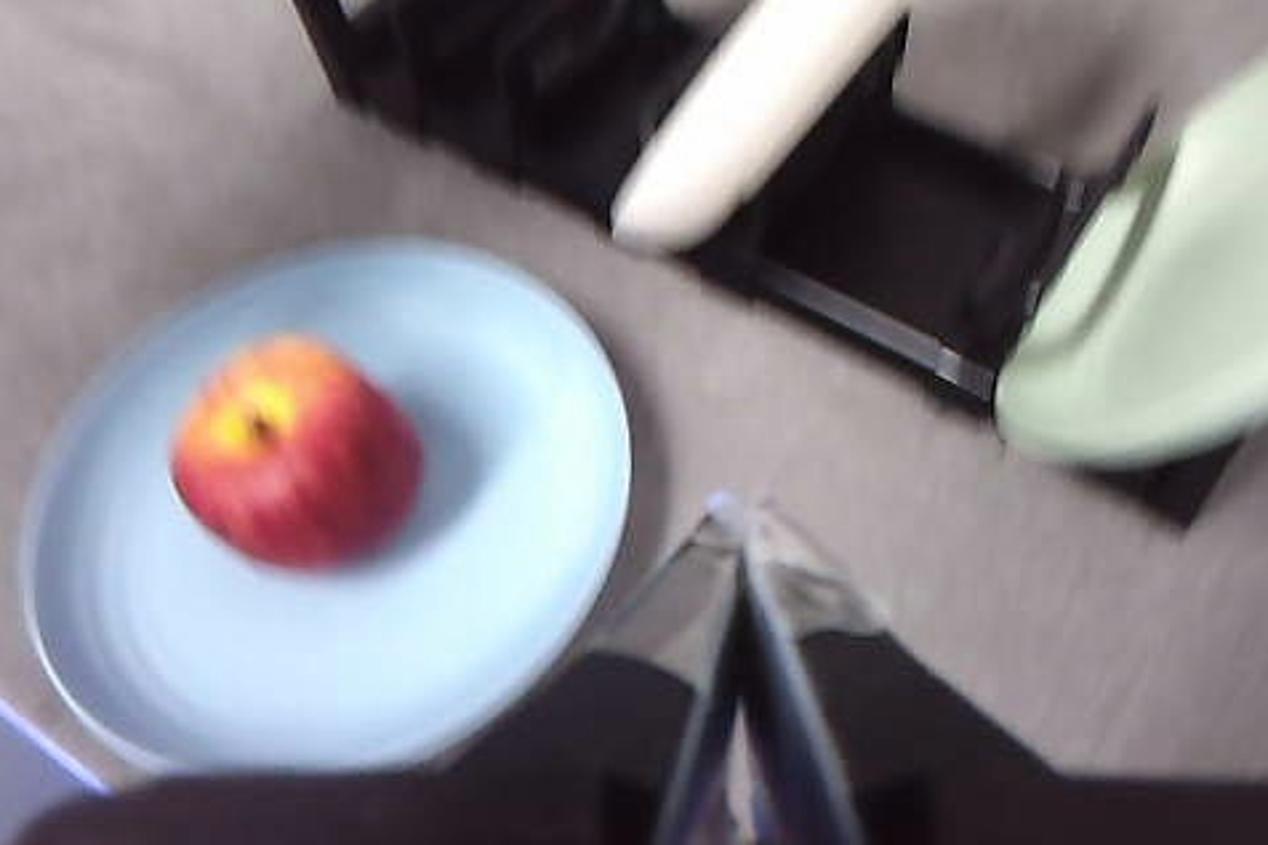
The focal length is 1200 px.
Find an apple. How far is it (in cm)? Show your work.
Position in the image: (299, 459)
Endpoints: (212, 376), (380, 544)
Apparent size = √((380 - 212)² + (544 - 376)²) = 238 px
Actual size ≈ 7.5 cm
Depth = focal length × actual size / apparent size = 1200 × 7.5 / 238 = 37.8 cm
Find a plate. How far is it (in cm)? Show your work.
Position in the image: (198, 657)
Endpoints: (30, 505), (624, 505)
Apparent size = 624 - 30 = 594 px
Actual size ≈ 19.8 cm
Depth = focal length × actual size / apparent size = 1200 × 19.8 / 594 = 40.0 cm
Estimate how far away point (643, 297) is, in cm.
47.8
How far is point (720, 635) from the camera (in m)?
0.103
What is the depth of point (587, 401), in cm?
43.4
